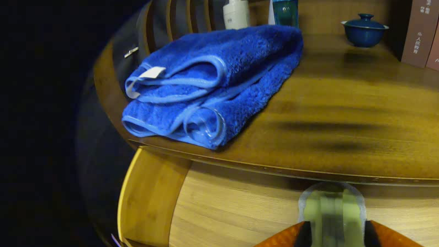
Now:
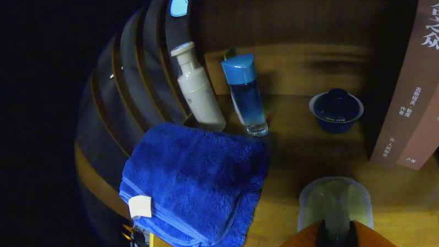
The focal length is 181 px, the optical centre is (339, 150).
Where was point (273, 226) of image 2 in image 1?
[305, 97]
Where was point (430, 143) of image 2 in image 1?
out of view
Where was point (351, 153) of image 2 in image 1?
[383, 59]
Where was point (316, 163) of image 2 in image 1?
[350, 61]
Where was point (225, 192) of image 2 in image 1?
[266, 39]
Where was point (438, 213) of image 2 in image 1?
out of view
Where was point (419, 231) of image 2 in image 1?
out of view
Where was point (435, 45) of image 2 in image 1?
out of view
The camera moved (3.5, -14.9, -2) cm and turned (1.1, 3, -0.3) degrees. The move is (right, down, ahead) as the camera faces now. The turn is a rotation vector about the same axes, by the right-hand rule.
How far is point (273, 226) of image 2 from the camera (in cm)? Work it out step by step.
Same point in image 1: (305, 97)
Lens distortion: too large to triangulate
Depth by eye: about 17.4 cm
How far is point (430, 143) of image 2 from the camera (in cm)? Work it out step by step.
Same point in image 1: out of view, so can't triangulate
Depth by eye: about 19.2 cm
